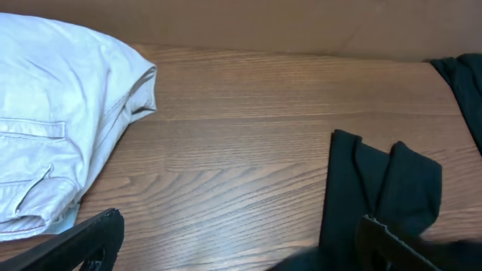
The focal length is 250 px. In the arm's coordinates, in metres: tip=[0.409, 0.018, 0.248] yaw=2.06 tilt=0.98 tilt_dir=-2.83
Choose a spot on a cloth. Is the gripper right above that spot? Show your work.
Cloth: at (77, 78)
Going straight down, the gripper lands at: (188, 254)
Error right in the picture ≈ -0.156 m
Error up in the picture ≈ 0.178 m
Picture right, in the arm's axes = (cos(yaw), sin(yaw)) = (cos(2.06), sin(2.06)) = (-0.470, 0.883)
Picture up, in the arm's axes = (-sin(yaw), cos(yaw)) = (-0.883, -0.470)
Move = error right × picture right + error up × picture up = -0.156 × (-0.470, 0.883) + 0.178 × (-0.883, -0.470) = (-0.084, -0.221) m
New position = tip + move = (0.409, 0.018) + (-0.084, -0.221) = (0.325, -0.203) m
Distance to move = √((-0.084)² + (-0.221)²) = 0.236 m
Lined up (within 0.02 m)? 0.236 ≥ 0.02, so no
